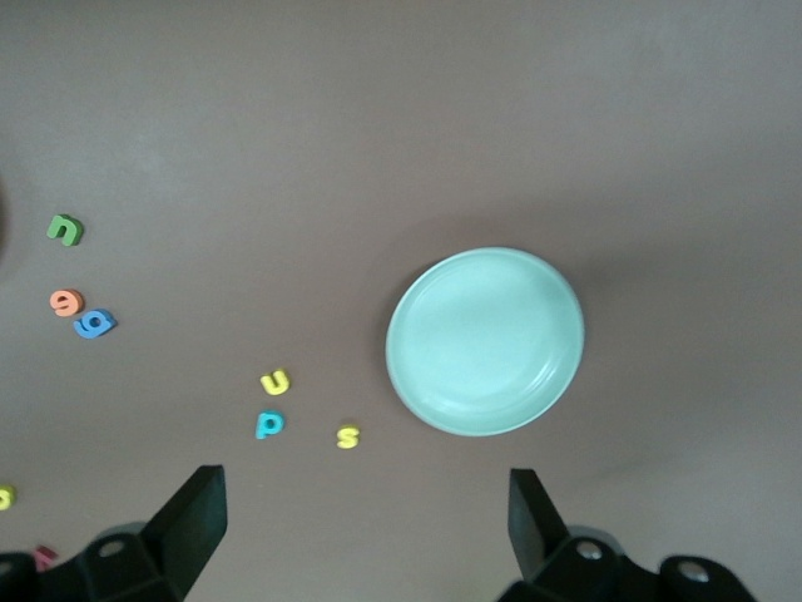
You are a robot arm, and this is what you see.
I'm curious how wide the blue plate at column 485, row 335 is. Side to side, the width of the blue plate at column 485, row 335 is about 20.1 cm.
